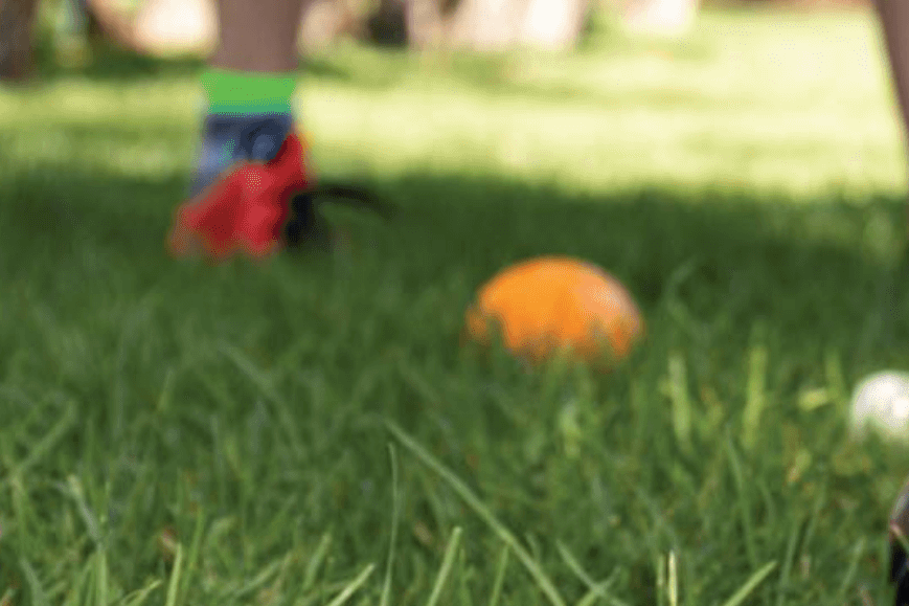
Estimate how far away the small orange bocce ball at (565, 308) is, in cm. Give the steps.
Edges: (466, 317), (642, 323)
Real size ≈ 27.2 cm
Size in the image = √((642 - 466)² + (323 - 317)²) = 176 px
Focal length ≈ 1950 px
Distance = focal length · real size / size in the image = 1950 · 27.2 / 176 = 301.4 cm
